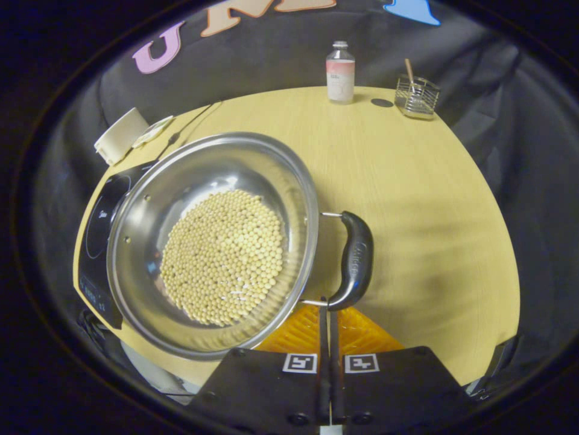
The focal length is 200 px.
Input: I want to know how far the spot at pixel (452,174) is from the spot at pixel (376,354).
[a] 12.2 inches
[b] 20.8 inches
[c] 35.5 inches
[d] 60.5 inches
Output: [a] 12.2 inches
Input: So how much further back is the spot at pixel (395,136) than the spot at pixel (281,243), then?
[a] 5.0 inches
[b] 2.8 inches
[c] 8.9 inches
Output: [b] 2.8 inches
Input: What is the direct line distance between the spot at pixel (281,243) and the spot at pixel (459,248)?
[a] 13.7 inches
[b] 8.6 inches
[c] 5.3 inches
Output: [b] 8.6 inches
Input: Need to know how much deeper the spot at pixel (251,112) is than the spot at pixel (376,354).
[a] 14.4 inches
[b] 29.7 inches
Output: [a] 14.4 inches
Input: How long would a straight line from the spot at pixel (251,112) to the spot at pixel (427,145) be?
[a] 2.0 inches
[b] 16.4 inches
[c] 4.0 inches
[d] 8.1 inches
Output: [b] 16.4 inches
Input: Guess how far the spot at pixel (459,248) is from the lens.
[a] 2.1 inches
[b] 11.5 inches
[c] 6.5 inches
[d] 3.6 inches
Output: [c] 6.5 inches
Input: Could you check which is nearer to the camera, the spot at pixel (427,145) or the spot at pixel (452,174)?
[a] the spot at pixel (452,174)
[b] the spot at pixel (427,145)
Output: [a] the spot at pixel (452,174)
